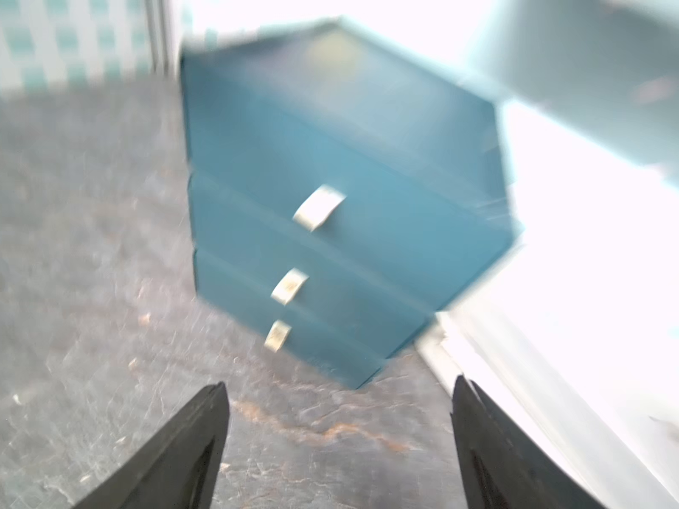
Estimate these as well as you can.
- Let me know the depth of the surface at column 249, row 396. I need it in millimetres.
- 260mm
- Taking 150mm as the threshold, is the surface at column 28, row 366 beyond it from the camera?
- yep
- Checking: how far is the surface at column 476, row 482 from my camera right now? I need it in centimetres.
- 8.8cm
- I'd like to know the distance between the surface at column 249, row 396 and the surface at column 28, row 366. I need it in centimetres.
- 17.2cm
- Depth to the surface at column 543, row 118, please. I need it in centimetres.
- 36.0cm
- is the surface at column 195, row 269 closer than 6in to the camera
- nope
